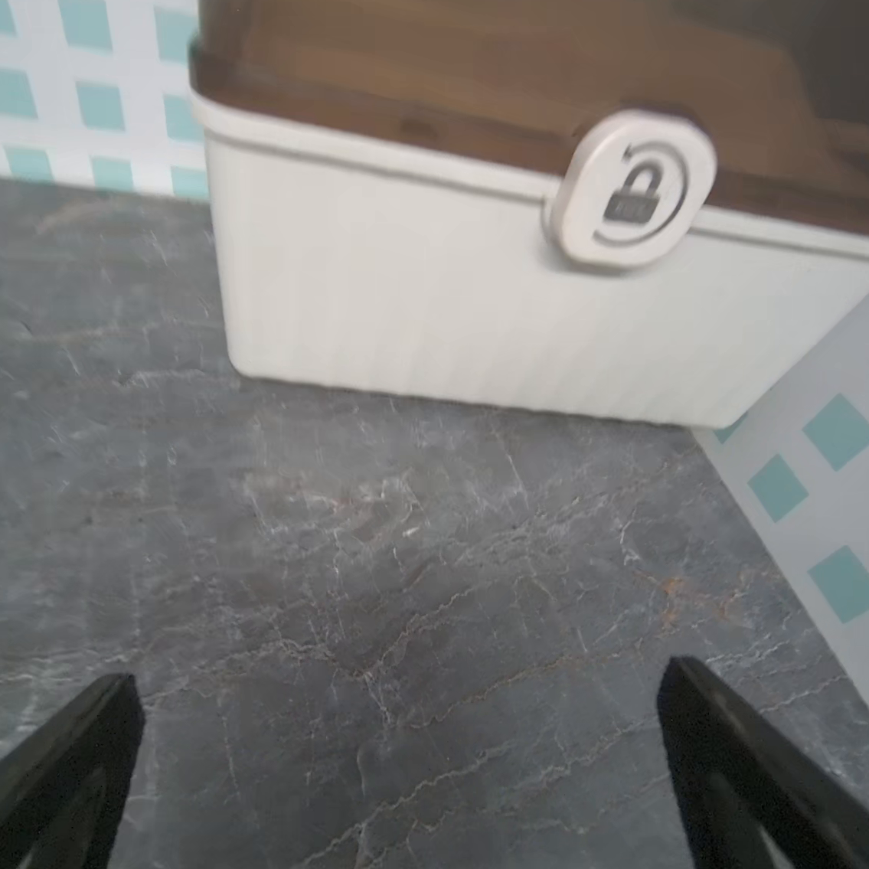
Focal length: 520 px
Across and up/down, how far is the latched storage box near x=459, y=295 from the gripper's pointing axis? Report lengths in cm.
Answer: The gripper should go 3.1 centimeters right and 3.1 centimeters up.
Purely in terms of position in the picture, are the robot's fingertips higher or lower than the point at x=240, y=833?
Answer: The robot's fingertips are higher in the picture.
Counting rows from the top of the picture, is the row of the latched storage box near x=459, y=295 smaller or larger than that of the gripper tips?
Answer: The row number is smaller for the latched storage box near x=459, y=295.
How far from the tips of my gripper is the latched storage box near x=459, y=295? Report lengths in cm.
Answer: Around 17.7 centimeters, I'd say.
